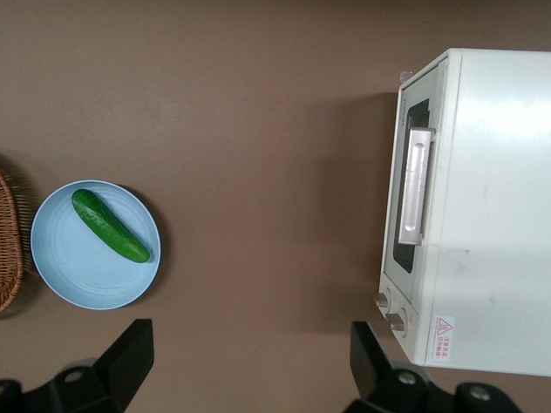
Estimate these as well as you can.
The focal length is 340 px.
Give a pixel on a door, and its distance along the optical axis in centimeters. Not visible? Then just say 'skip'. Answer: column 406, row 225, 39.1 cm
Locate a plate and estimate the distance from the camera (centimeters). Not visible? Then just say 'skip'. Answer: column 75, row 267, 59.6 cm
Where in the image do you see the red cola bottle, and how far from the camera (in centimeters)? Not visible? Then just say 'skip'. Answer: skip
